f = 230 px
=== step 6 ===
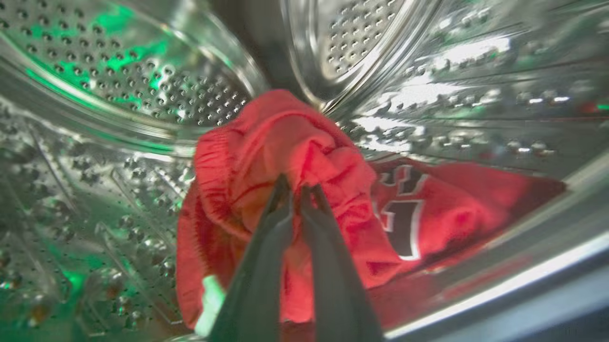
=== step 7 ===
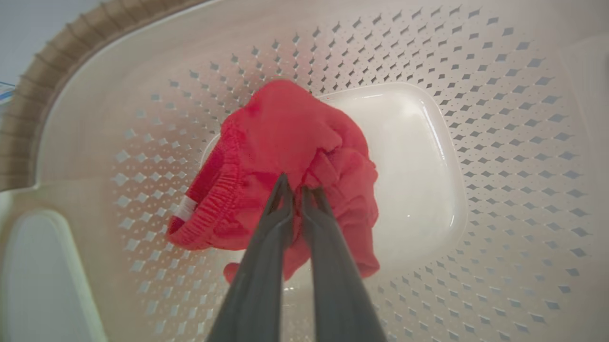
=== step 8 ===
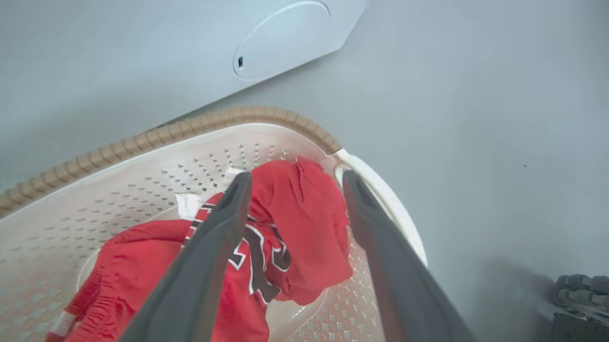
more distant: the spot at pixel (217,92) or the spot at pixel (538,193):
The spot at pixel (538,193)
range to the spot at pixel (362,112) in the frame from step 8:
351 millimeters
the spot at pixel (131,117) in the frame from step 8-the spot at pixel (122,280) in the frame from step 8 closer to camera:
The spot at pixel (122,280) in the frame from step 8
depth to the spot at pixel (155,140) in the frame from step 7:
150 millimeters
